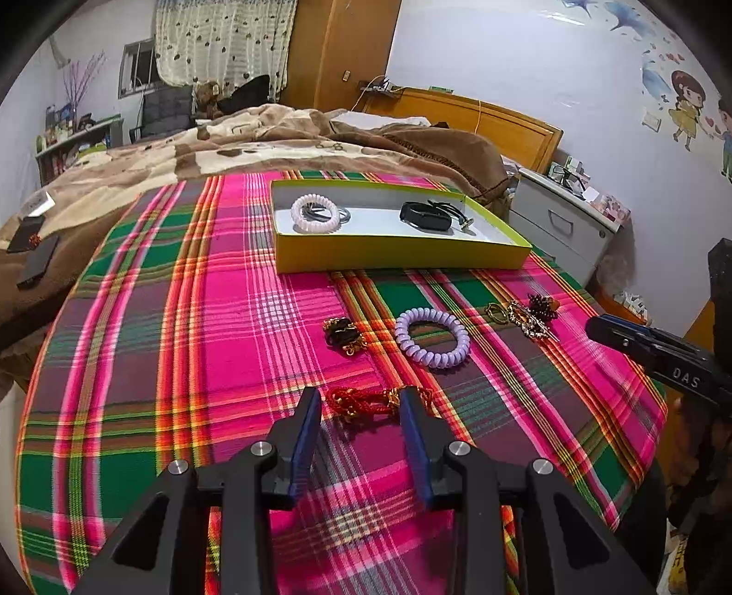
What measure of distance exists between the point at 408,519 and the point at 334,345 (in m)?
0.107

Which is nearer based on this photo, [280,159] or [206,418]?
[206,418]

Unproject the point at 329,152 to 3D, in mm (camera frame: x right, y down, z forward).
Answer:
(-115, -470, 829)

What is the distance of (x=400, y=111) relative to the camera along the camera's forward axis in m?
1.652

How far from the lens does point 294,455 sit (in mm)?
71

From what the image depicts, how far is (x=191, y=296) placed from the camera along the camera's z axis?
179 millimetres

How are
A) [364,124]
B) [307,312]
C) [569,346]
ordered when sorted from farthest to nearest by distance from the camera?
[364,124]
[569,346]
[307,312]

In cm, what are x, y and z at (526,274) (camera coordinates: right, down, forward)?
(19.5, -3.1, 30.7)

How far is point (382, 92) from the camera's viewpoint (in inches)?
64.33

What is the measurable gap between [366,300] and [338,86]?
2.154m

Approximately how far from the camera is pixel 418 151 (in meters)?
0.989

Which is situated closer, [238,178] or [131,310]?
[131,310]

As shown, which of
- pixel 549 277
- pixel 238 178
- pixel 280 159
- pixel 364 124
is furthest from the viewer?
pixel 364 124

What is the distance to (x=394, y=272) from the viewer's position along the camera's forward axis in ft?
0.809

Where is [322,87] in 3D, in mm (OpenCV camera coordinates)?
(-305, -1531, 1626)

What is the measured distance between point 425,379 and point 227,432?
0.115 meters

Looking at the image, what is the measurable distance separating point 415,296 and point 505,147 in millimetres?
1381

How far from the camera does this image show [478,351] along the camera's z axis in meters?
0.189

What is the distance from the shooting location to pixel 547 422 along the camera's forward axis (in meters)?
0.146

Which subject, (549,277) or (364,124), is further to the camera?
(364,124)

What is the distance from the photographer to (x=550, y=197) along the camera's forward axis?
776mm

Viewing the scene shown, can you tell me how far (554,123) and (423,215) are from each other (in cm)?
134.5

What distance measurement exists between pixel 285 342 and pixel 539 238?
98.8 cm
